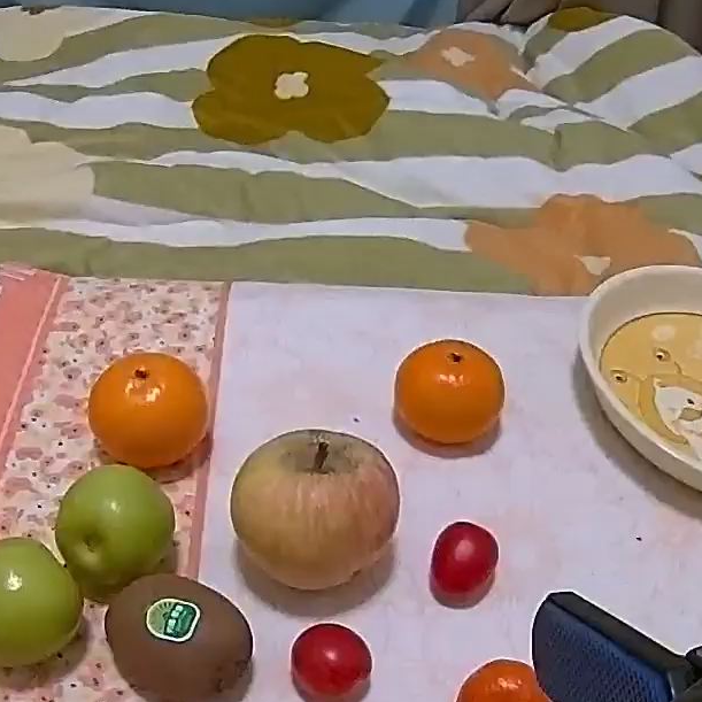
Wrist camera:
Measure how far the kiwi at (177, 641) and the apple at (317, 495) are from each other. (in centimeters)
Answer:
8.3 centimeters or so.
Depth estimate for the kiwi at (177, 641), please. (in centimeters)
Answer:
The kiwi at (177, 641) sits about 32.9 centimeters away.
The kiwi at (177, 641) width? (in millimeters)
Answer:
The kiwi at (177, 641): about 56 millimeters.
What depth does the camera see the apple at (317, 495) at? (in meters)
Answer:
Roughly 0.354 meters.
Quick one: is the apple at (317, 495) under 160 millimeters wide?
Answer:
Yes
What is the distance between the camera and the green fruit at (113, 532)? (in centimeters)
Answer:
36.3 centimeters or so.
